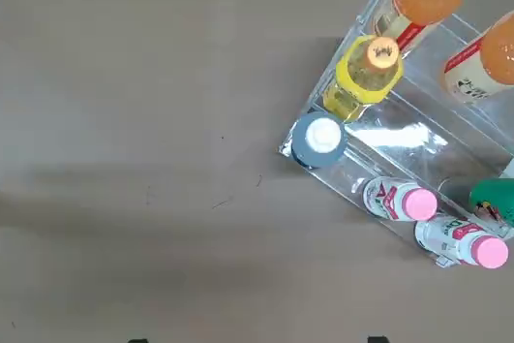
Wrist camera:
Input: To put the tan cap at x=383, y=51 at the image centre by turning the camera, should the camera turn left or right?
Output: right
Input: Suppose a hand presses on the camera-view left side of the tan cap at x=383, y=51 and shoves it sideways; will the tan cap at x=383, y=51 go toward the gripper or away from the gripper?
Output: away from the gripper
